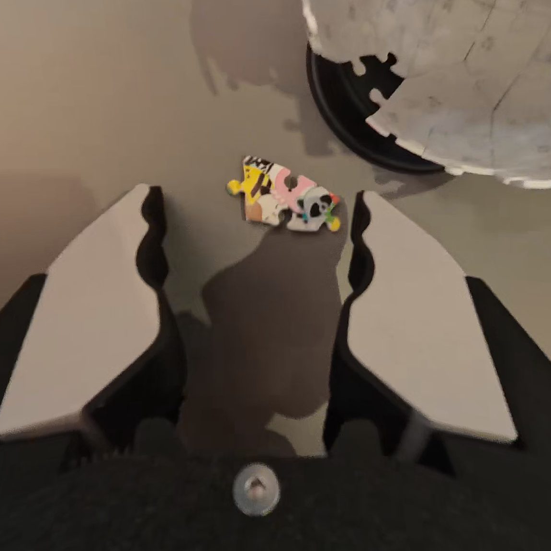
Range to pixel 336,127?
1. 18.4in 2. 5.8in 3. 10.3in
2

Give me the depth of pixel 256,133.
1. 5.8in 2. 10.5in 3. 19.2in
1

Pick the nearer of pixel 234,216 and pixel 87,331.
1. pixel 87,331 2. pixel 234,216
1

